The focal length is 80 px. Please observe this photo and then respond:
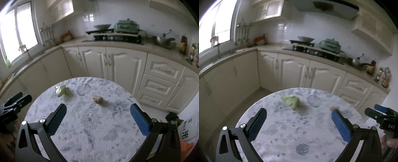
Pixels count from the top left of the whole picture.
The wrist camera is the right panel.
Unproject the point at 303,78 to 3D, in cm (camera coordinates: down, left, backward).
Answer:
(-9.6, -5.0, -94.7)

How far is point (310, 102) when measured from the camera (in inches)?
12.60

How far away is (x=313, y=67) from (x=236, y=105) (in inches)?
43.84

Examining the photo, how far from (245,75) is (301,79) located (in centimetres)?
75.3

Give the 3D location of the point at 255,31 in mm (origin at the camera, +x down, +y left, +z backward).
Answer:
(-1126, 898, -1140)

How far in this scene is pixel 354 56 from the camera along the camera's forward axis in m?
1.01

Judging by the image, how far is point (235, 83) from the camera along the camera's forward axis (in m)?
0.74

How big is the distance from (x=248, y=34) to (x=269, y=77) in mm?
1021

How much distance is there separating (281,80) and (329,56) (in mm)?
709

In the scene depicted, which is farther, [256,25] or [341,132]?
[256,25]

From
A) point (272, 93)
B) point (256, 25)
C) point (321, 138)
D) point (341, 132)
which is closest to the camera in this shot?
point (341, 132)

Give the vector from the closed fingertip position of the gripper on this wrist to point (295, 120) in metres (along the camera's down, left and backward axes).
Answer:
(0.076, 0.012, -0.109)

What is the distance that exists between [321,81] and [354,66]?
49.5cm

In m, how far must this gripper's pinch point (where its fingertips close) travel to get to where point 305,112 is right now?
0.15

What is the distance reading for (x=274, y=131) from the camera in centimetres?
19.4

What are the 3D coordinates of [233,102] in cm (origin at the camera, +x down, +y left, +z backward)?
(21.2, 86.9, -75.9)

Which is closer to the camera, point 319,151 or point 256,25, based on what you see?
point 319,151

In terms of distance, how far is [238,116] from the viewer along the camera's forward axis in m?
0.74

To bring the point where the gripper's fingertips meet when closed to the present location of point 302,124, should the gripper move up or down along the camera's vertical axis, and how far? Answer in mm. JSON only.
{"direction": "down", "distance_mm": 86}

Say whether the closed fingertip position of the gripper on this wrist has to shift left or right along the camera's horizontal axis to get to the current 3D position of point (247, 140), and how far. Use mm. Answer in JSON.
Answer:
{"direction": "left", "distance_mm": 44}

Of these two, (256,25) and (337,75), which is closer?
(337,75)

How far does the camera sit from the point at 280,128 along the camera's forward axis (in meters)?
0.21

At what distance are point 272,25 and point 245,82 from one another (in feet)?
3.94

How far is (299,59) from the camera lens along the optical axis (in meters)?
0.84

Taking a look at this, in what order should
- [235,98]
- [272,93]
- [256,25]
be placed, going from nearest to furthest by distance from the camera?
[272,93]
[235,98]
[256,25]

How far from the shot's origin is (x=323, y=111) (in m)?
0.29

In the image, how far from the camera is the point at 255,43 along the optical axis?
1.22 m
